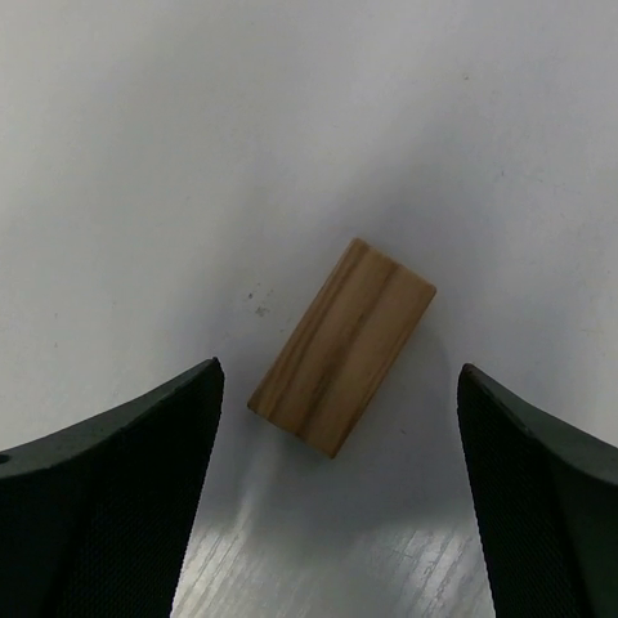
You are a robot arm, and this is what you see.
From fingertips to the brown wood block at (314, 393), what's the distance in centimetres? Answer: 0.9 centimeters
